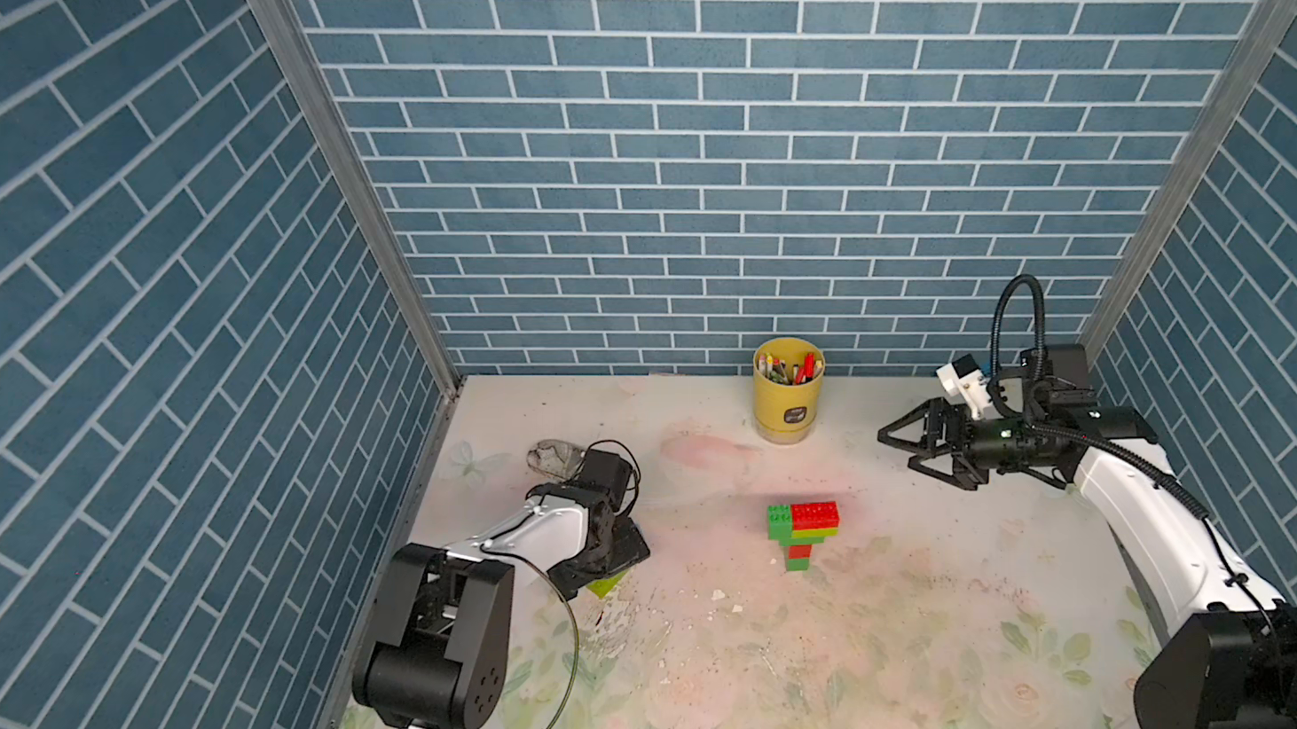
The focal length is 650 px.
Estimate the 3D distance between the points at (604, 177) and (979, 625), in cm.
84.9
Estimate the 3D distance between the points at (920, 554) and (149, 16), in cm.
109.5
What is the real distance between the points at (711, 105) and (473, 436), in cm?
67.4
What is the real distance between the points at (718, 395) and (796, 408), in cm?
20.9
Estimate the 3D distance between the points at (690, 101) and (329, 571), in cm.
81.2
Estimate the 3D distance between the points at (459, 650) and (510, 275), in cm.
77.0
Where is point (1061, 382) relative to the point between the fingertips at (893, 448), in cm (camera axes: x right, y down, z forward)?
13.6, -6.9, -14.4
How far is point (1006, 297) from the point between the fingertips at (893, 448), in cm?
21.7
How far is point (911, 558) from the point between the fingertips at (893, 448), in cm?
26.2
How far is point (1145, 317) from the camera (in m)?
1.063
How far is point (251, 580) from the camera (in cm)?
75.6
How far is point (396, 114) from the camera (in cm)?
89.3
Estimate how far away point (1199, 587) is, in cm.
47.0
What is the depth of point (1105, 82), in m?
0.865
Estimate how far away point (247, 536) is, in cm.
74.8
